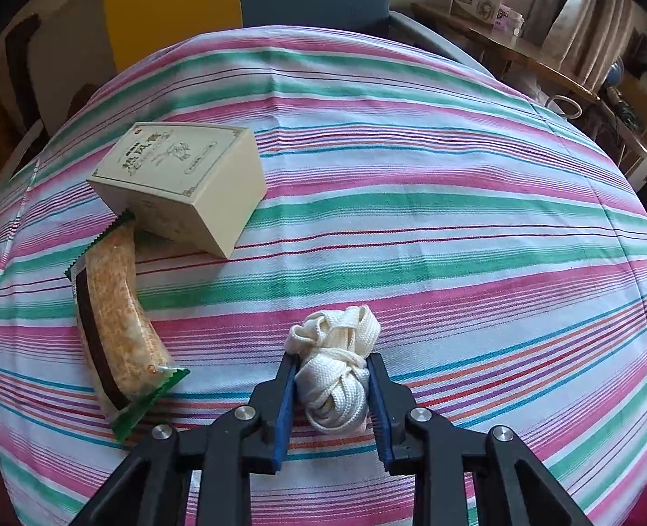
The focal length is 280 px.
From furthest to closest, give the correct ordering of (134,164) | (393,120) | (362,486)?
(393,120) → (134,164) → (362,486)

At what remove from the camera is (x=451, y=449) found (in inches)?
2.18

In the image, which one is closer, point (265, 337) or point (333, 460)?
point (333, 460)

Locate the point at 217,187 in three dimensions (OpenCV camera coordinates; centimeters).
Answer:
(-4.8, -3.5, 11.6)

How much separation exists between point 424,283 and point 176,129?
162 mm

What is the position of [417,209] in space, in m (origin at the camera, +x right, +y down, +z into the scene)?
(0.058, -0.034, 0.161)

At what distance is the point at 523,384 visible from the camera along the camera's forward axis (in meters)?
0.110

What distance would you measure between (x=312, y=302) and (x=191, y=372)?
0.231 ft

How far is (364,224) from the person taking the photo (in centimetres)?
15.5

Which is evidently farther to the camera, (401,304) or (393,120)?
(393,120)

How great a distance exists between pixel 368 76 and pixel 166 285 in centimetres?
25.5

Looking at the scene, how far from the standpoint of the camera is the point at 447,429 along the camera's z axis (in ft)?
0.209

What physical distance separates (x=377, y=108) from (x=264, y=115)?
0.315 ft

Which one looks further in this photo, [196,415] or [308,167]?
[308,167]

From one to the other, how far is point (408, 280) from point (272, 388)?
0.088 metres

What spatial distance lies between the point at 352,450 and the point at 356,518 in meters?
0.036

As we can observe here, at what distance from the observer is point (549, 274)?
141 mm

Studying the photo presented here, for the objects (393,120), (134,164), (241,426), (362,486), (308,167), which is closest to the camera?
(241,426)

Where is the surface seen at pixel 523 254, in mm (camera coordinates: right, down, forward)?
(132, -9, 148)

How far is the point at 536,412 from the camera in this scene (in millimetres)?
101

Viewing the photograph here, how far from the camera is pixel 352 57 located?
0.226m

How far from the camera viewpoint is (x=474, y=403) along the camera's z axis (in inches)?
4.27

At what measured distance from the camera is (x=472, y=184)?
0.569 ft
